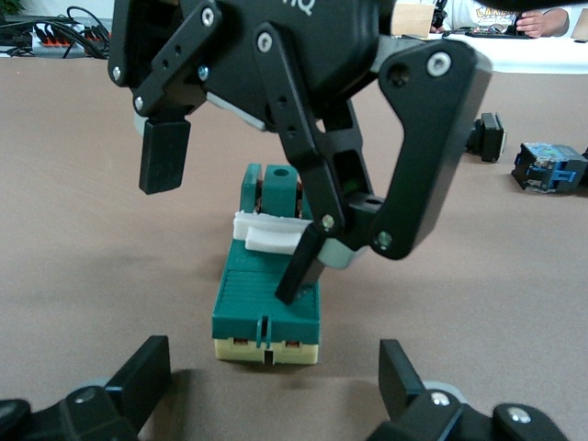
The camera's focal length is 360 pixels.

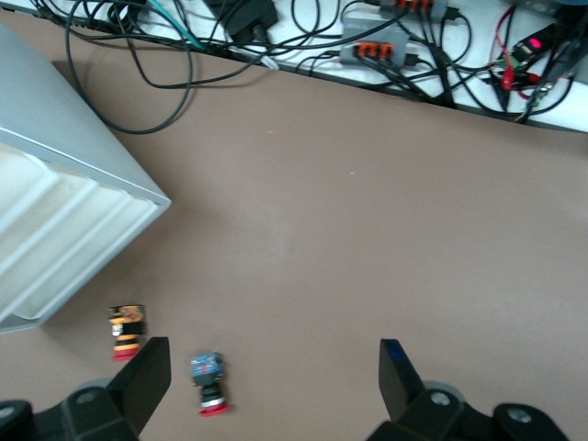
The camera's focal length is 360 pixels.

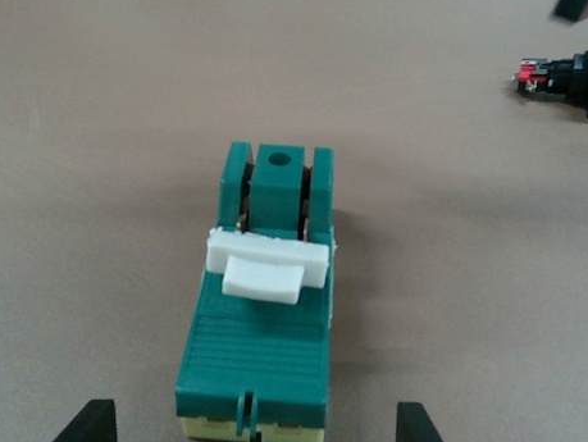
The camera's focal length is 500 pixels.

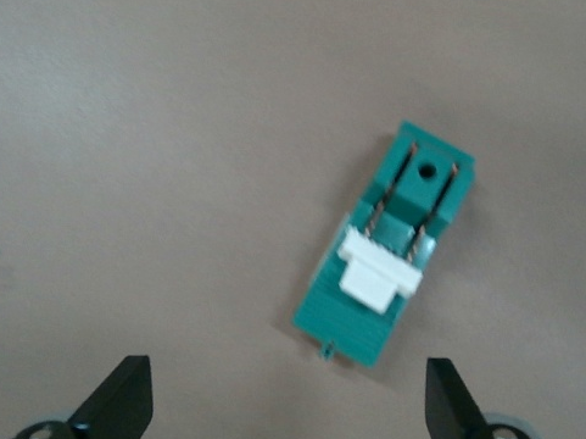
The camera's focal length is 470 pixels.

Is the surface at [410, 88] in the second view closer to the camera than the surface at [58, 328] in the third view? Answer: No
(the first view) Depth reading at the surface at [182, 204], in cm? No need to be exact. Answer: About 26 centimetres
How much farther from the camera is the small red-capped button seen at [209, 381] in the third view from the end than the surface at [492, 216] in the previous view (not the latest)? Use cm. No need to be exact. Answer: 23 centimetres
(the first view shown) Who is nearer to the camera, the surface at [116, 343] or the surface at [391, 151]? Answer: The surface at [116, 343]
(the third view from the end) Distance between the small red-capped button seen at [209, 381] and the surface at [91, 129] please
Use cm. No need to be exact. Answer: About 38 centimetres
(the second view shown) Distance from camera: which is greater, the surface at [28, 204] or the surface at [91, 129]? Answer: The surface at [91, 129]
